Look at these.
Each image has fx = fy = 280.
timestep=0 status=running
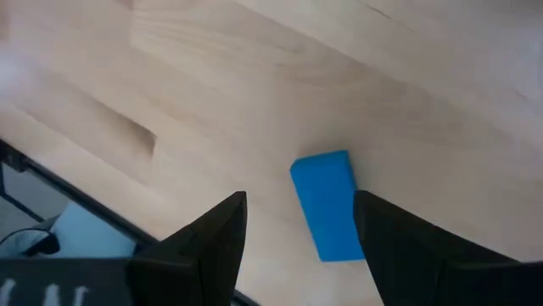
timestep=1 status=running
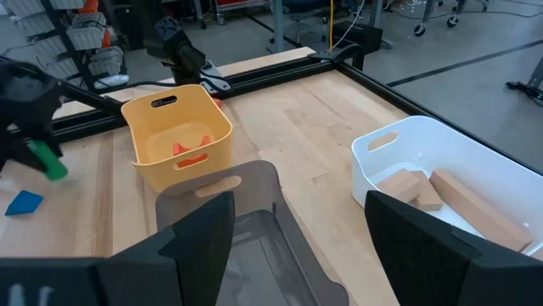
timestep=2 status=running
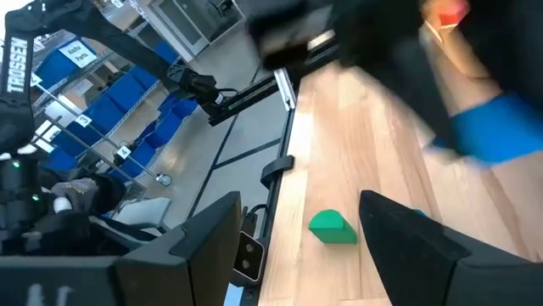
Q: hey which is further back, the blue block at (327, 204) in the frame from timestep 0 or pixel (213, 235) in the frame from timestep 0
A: the blue block at (327, 204) in the frame from timestep 0
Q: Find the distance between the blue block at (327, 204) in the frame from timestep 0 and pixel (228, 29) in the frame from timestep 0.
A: 10.2 cm
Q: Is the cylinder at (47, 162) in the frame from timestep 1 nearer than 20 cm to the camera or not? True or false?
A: false
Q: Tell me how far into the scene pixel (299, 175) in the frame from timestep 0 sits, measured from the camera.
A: 14.0 cm
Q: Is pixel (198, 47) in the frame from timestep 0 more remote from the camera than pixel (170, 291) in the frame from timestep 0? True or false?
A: true
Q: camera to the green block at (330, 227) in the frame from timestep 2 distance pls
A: 25.2 cm
